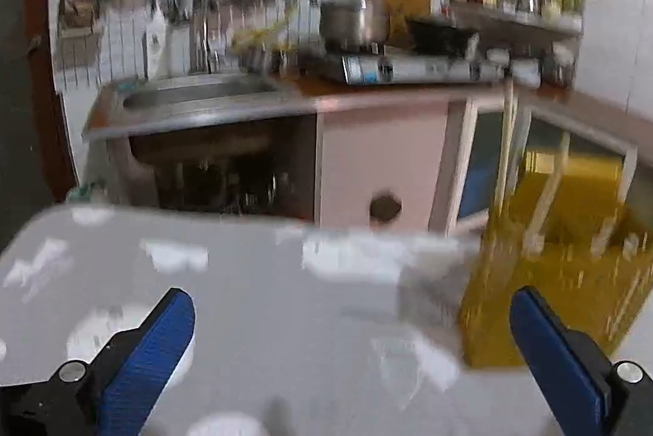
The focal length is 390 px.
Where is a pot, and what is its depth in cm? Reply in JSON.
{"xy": [356, 21], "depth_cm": 117.9}
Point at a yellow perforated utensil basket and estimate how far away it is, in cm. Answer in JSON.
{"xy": [556, 267], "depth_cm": 23.3}
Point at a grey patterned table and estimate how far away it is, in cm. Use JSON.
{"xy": [250, 348], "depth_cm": 29.4}
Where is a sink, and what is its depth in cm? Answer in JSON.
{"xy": [200, 96], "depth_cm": 100.5}
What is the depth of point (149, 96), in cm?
100.5
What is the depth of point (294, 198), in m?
1.280
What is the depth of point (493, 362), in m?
0.281
